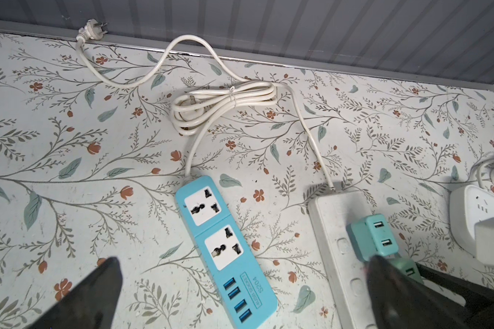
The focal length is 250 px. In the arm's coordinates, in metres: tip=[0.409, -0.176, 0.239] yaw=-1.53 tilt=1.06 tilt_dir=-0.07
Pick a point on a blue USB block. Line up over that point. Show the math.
Blue USB block: at (249, 299)
Where the gripper would land: (201, 293)
Offset right in the image ≈ 0.048 m
Offset up in the image ≈ -0.006 m
Image right, in the arm's axes = (cos(yaw), sin(yaw)) = (cos(-1.53), sin(-1.53)) = (0.041, -0.999)
Image up, in the arm's axes = (-sin(yaw), cos(yaw)) = (0.999, 0.041)
Move = offset right × image right + offset up × image up = 0.048 × (0.041, -0.999) + (-0.006) × (0.999, 0.041) = (-0.004, -0.048) m
Target = tip + move = (0.409, -0.176) + (-0.004, -0.048) = (0.405, -0.224) m
Length of the move = √((-0.004)² + (-0.048)²) = 0.048 m
Already lined up (within 0.02 m)? 0.048 ≥ 0.02, so no
